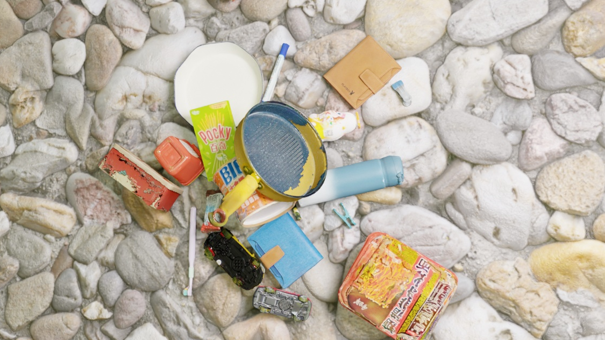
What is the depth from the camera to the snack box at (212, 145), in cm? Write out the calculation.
Opposite edges: (193, 109), (212, 181)
Real size across the view ≈ 15.7 cm
Size in pixels = √((212 − 193)² + (181 − 109)²) = 74 px
Focal length ≈ 490 px
Distance = focal length × real size ÷ size in pixels = 490 × 15.7 ÷ 74 = 104.0 cm
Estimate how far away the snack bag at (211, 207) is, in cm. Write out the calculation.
Opposite edges: (214, 190), (209, 233)
Real size across the view ≈ 9.2 cm
Size in pixels = √((214 − 209)² + (233 − 190)²) = 43 px
Distance = focal length × real size ÷ size in pixels = 490 × 9.2 ÷ 43 = 104.8 cm
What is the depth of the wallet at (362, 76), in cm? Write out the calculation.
Opposite edges: (339, 95), (387, 52)
Real size across the view ≈ 13.4 cm
Size in pixels = √((387 − 339)² + (95 − 52)²) = 64 px
Distance = focal length × real size ÷ size in pixels = 490 × 13.4 ÷ 64 = 102.6 cm
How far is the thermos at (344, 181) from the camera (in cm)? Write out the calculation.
Opposite edges: (298, 200), (403, 176)
Real size across the view ≈ 21.8 cm
Size in pixels = √((403 − 298)² + (200 − 176)²) = 108 px
Distance = focal length × real size ÷ size in pixels = 490 × 21.8 ÷ 108 = 98.9 cm
